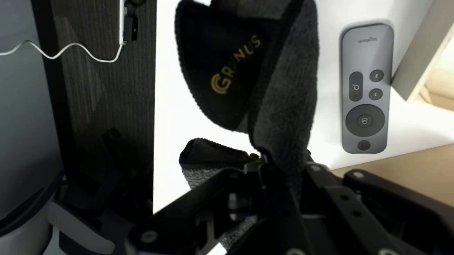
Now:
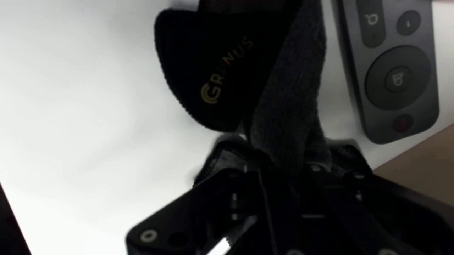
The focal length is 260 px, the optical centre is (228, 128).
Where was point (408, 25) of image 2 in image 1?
[375, 95]
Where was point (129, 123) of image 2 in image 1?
hidden
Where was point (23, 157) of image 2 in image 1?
[169, 102]
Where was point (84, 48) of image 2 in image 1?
hidden
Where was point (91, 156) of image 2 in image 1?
[198, 111]
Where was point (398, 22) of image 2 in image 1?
[370, 92]
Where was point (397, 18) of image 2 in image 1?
[370, 90]
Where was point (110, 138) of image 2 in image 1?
hidden
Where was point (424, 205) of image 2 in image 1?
on the gripper
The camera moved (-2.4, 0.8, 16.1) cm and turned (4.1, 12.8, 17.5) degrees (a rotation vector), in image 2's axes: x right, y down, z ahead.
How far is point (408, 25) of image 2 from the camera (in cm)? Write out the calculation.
In image 1: (375, 95)
Lens distortion: small
With the camera's turn undone = (375, 95) rotated by (-4.1, -12.8, -17.5) degrees = (294, 85)
Shift in x = 294 - 408 = -114 px
Pixels from centre = 294 - 228 = 66 px
Depth = (focal length * move right - pixels from centre * move ahead) / shift = (260 * (-2.4) - 66 * 16.1) / (-114) = (-624 - 1062.6) / (-114) = -1686.6 / (-114) = 14.8 cm
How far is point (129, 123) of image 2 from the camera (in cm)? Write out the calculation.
In image 1: hidden, so can't triangulate
Estimated depth: about 17.3 cm
